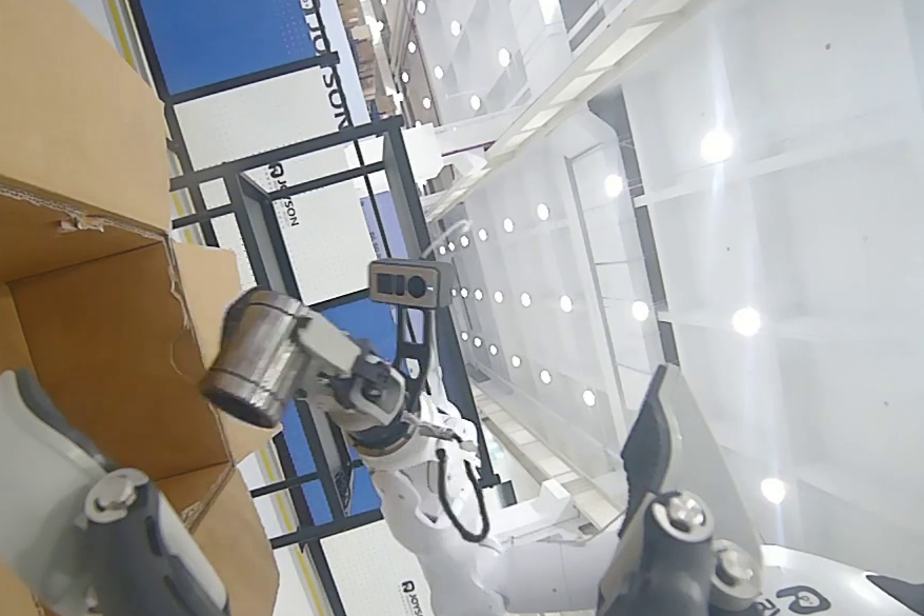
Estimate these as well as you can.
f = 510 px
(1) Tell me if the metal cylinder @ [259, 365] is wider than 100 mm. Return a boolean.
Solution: False
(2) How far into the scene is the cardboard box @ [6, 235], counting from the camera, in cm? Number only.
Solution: 31.6
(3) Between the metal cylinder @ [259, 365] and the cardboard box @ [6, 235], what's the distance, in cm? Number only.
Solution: 19.5
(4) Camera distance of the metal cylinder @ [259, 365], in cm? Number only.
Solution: 29.2
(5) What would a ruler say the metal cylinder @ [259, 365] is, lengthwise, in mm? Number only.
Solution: 77
